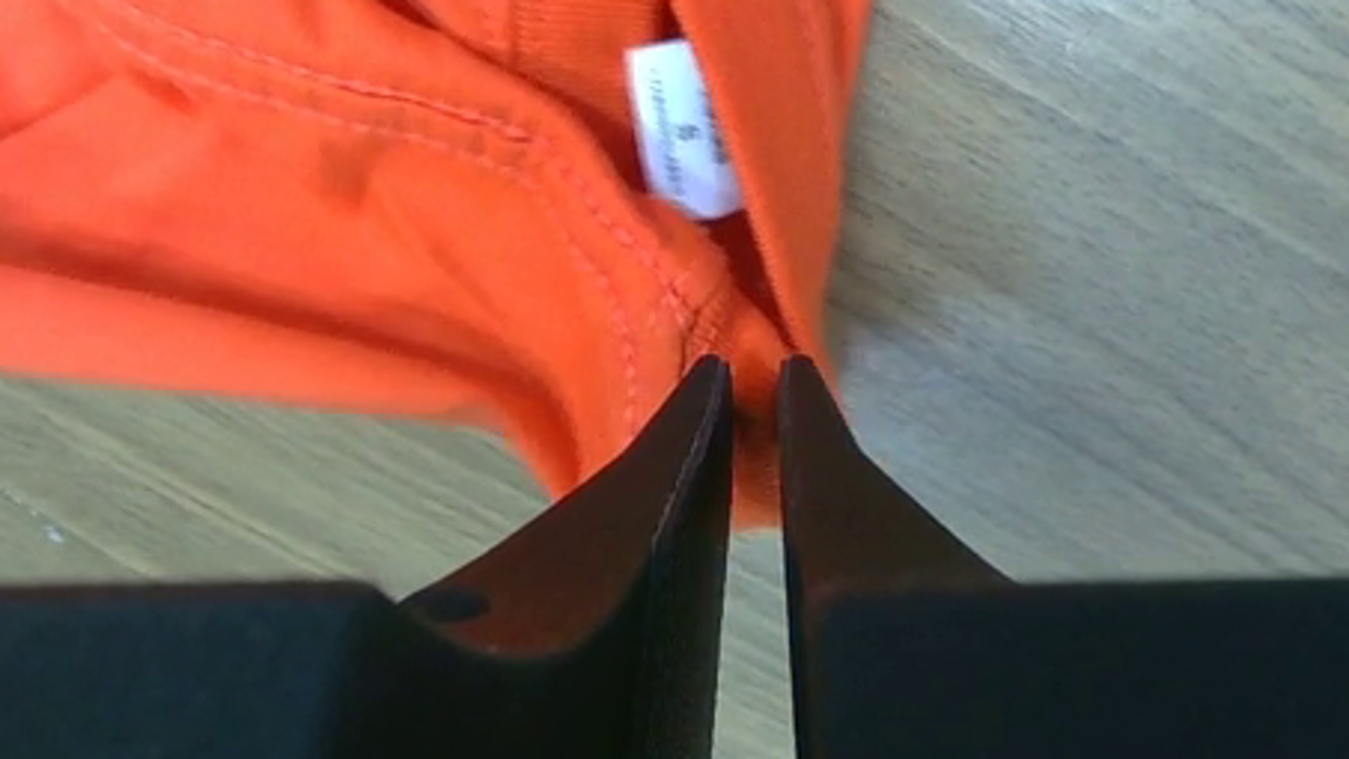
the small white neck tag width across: 1.1 centimeters
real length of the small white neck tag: 2.6 centimeters
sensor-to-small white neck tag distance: 16.8 centimeters
